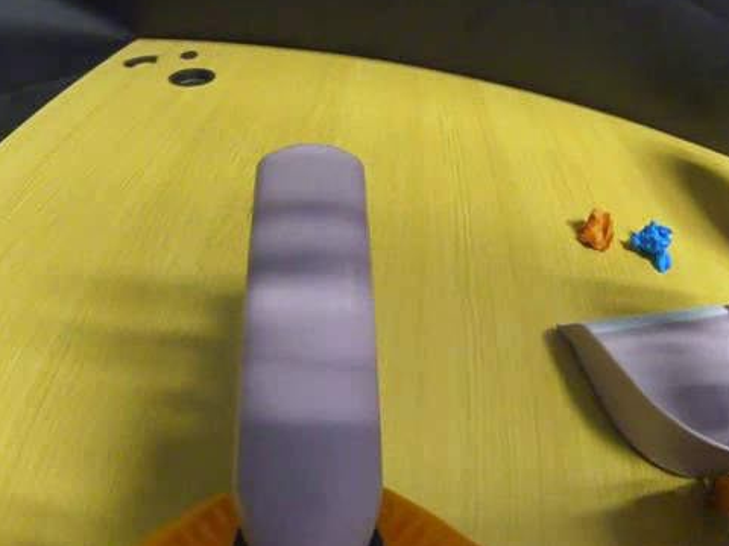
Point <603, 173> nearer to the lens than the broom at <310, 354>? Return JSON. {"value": false}
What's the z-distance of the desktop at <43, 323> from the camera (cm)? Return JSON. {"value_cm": 24.4}
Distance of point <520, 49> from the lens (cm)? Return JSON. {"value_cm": 53.7}
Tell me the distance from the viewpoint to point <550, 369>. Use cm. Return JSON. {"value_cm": 29.2}
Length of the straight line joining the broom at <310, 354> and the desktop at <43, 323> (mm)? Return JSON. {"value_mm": 219}
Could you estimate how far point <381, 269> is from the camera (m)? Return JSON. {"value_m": 0.331}
